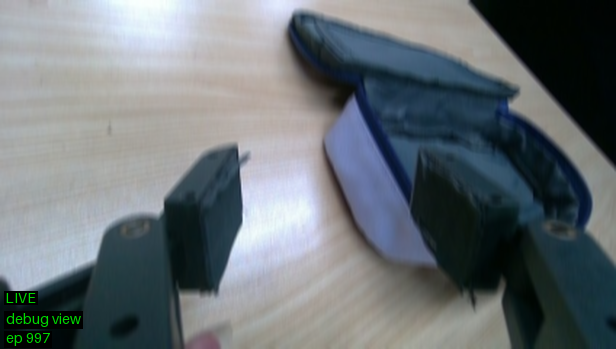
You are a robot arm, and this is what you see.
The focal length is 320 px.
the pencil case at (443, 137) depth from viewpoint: 27.1 cm
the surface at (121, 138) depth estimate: 15.3 cm
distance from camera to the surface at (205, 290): 8.0 cm
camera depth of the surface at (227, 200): 8.9 cm
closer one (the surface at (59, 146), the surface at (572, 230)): the surface at (572, 230)
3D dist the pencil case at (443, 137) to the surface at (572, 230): 21.6 cm
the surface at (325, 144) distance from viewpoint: 20.9 cm
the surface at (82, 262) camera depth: 12.1 cm
